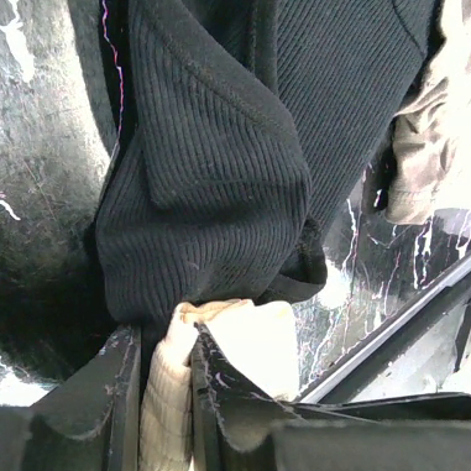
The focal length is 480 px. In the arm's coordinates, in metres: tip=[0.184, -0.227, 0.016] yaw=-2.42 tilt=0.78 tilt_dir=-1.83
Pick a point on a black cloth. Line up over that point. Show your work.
Black cloth: at (267, 97)
Going straight down, the gripper lands at: (147, 316)
Offset right in the picture ≈ 0.020 m
Offset up in the picture ≈ 0.069 m
Picture right, in the arm's axes = (cos(yaw), sin(yaw)) = (cos(-2.42), sin(-2.42)) = (-0.751, -0.661)
Picture up, in the arm's axes = (-sin(yaw), cos(yaw)) = (0.661, -0.751)
Move = offset right × picture right + offset up × picture up = 0.020 × (-0.751, -0.661) + 0.069 × (0.661, -0.751) = (0.031, -0.065) m
Goal = tip + move = (0.184, -0.227) + (0.031, -0.065) = (0.215, -0.292) m
Length of the move = √(0.031² + (-0.065)²) = 0.072 m
Already lined up (within 0.02 m)? 0.072 ≥ 0.02, so no
